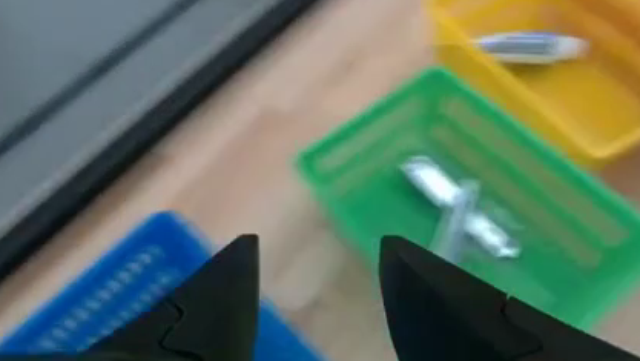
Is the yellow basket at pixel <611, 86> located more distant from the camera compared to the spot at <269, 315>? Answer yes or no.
yes
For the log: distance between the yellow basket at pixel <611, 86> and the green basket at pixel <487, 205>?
around 13.4 cm
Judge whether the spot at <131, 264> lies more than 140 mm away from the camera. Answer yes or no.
yes
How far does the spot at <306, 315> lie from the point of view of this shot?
around 28.3 cm
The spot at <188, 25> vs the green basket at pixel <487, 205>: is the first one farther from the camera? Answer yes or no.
yes
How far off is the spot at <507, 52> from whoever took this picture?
around 34.4 cm
